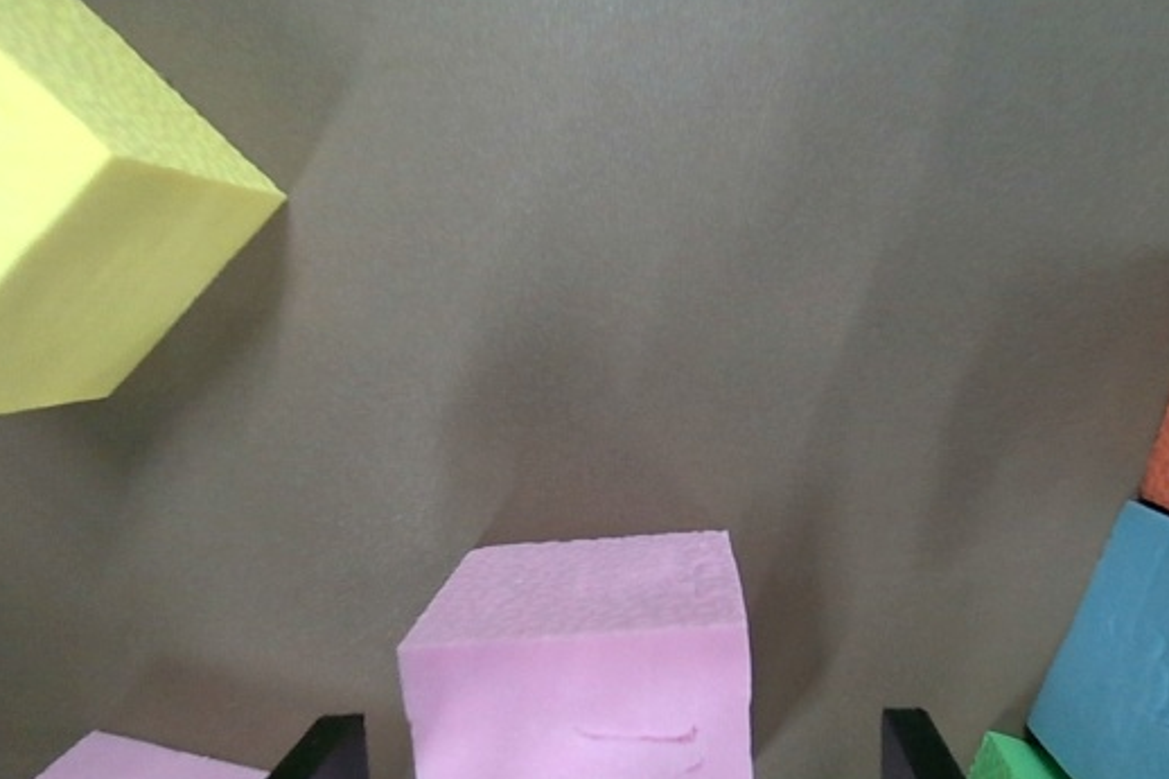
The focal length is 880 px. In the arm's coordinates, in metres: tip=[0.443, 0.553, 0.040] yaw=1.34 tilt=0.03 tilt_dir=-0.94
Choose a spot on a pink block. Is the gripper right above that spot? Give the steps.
Pink block: at (574, 674)
Going straight down, the gripper lands at: (624, 725)
Gap right in the image ~ -0.007 m
Gap up in the image ~ 0.019 m
Image right, in the arm's axes = (cos(yaw), sin(yaw)) = (cos(1.34), sin(1.34)) = (0.229, 0.973)
Image up, in the arm's axes = (-sin(yaw), cos(yaw)) = (-0.973, 0.229)
Move = gap right * image right + gap up * image up = -0.007 * (0.229, 0.973) + 0.019 * (-0.973, 0.229) = (-0.020, -0.002) m
Target = tip + move = (0.443, 0.553) + (-0.020, -0.002) = (0.423, 0.551) m
Length of the move = sqrt((-0.020)**2 + (-0.002)**2) = 0.02010 m
Lined up (within 0.02 m)? 0.02010 >= 0.02, so no
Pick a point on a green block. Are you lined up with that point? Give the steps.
Green block: at (1016, 777)
Going straight down, the gripper lands at: (624, 725)
Gap right in the image ~ 0.083 m
Gap up in the image ~ -0.027 m
Image right, in the arm's axes = (cos(yaw), sin(yaw)) = (cos(1.34), sin(1.34)) = (0.229, 0.973)
Image up, in the arm's axes = (-sin(yaw), cos(yaw)) = (-0.973, 0.229)
Move = gap right * image right + gap up * image up = 0.083 * (0.229, 0.973) + (-0.027) * (-0.973, 0.229) = (0.045, 0.075) m
Target = tip + move = (0.443, 0.553) + (0.045, 0.075) = (0.488, 0.628) m
Length of the move = sqrt(0.045**2 + 0.075**2) = 0.087 m
Lined up (within 0.02 m)? 0.087 >= 0.02, so no
